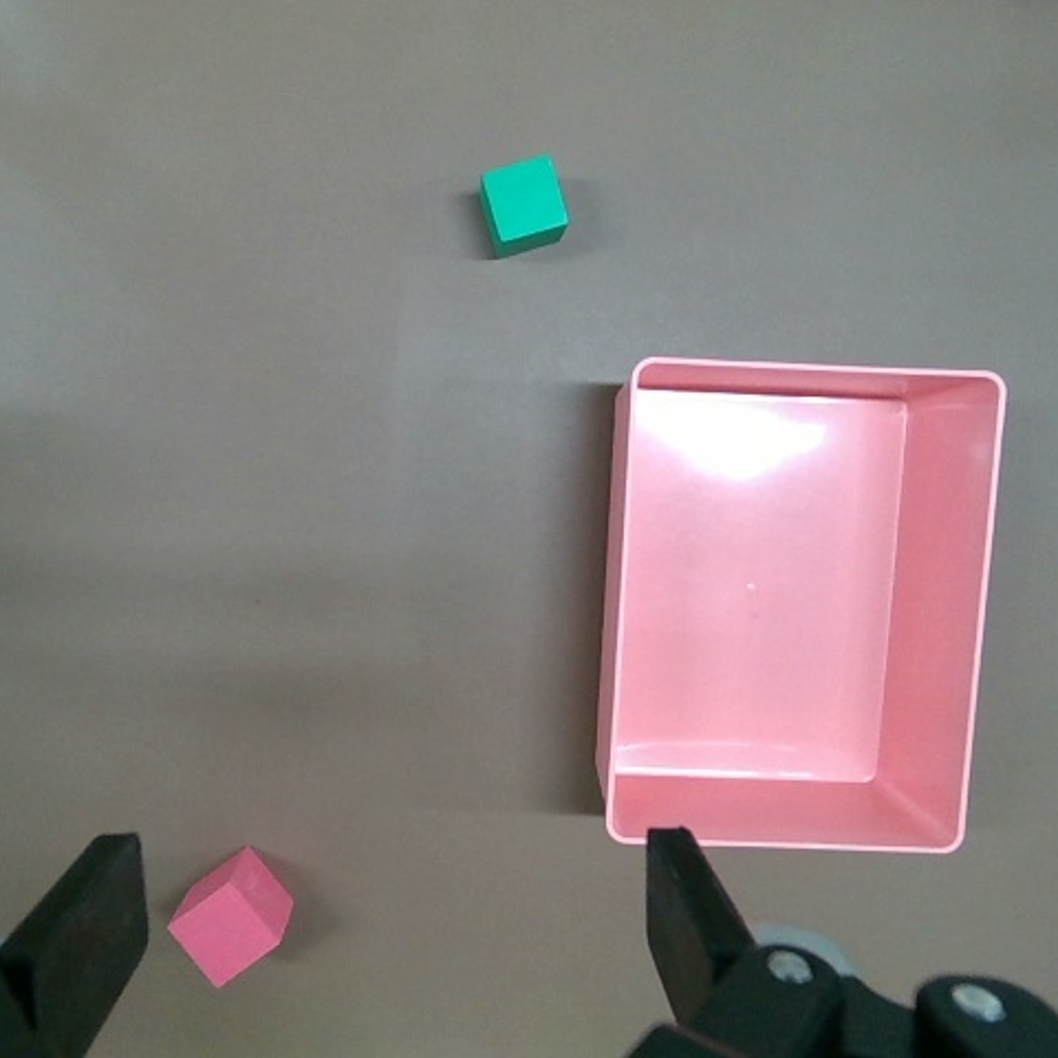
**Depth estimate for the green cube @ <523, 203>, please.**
~57.9 cm.

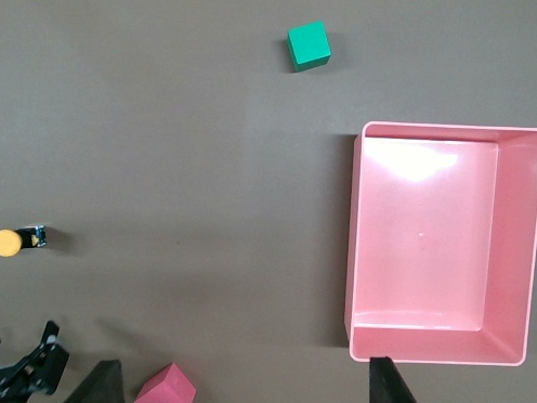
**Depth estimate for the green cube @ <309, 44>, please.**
~57.3 cm.

